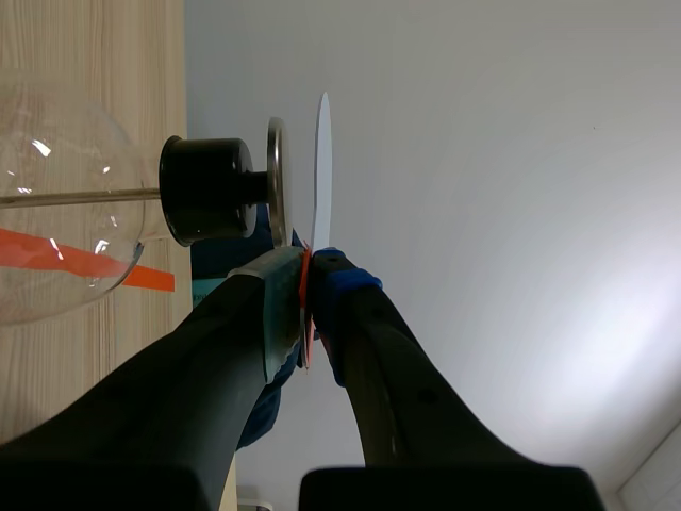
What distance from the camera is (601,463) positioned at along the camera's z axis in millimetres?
2070

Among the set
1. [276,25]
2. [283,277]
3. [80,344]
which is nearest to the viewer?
[283,277]

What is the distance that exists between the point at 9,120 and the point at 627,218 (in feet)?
4.517

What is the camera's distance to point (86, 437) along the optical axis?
0.182 ft

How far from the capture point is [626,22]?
877mm

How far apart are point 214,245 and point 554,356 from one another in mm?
1385

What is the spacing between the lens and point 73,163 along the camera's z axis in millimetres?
141

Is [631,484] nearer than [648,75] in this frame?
No

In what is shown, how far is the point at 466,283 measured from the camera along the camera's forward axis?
1.274m

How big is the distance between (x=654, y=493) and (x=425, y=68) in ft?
7.761

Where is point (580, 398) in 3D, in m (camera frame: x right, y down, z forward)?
(0.959, 0.600, 1.694)

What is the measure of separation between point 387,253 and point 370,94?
447 millimetres

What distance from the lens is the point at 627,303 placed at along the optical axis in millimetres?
1372

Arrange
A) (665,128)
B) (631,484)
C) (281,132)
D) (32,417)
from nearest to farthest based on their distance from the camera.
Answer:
(281,132)
(32,417)
(665,128)
(631,484)

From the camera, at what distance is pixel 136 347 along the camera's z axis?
367mm

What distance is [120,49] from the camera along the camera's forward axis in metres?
0.362

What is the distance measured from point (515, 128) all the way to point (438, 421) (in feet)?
3.480

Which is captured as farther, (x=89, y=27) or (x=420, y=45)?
(x=420, y=45)

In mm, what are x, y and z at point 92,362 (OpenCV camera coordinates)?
(-184, 79, 297)

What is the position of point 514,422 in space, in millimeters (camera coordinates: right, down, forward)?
(717, 725, 1771)

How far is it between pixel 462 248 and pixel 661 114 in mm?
576

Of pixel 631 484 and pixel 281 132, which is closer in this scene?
pixel 281 132

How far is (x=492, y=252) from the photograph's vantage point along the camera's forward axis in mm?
1208
